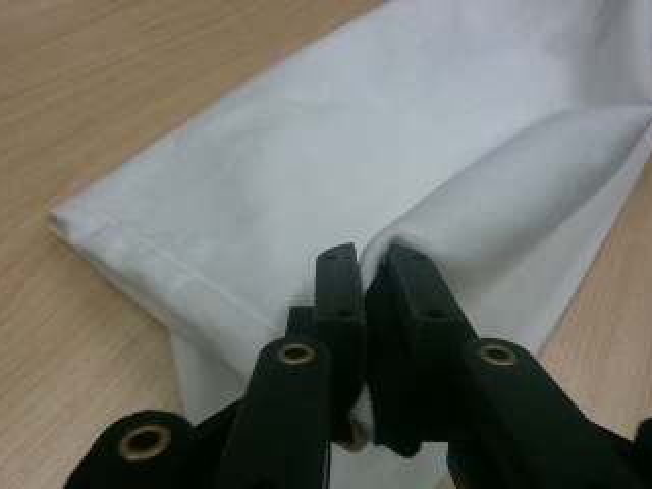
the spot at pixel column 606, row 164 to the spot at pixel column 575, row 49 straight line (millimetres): 113
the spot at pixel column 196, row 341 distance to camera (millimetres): 141
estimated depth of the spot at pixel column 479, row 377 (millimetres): 63
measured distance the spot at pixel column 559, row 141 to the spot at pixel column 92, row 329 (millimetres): 191
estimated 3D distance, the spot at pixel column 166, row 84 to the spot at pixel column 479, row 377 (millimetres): 260
